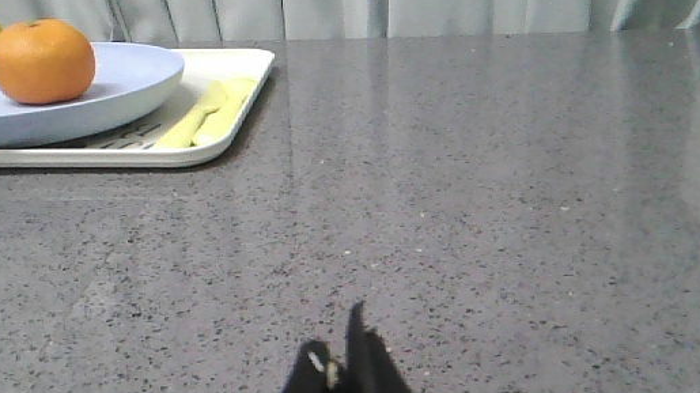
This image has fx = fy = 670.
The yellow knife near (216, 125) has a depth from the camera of 18.0in.
